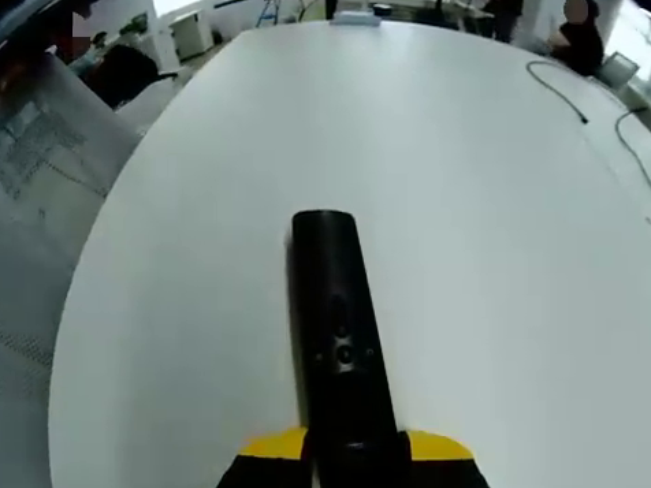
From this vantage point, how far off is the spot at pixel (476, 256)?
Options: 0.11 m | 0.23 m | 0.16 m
0.16 m
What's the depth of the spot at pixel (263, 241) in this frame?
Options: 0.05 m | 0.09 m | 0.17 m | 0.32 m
0.17 m
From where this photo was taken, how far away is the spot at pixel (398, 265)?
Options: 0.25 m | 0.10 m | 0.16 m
0.16 m
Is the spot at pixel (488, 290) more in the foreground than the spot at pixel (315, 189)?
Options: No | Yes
Yes
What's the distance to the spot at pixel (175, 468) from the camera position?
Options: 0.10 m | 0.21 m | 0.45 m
0.10 m
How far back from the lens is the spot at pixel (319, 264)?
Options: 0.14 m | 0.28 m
0.14 m
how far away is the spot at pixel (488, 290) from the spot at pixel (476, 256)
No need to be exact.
0.02 m
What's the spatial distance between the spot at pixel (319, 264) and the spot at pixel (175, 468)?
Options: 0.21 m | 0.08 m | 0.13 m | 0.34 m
0.13 m
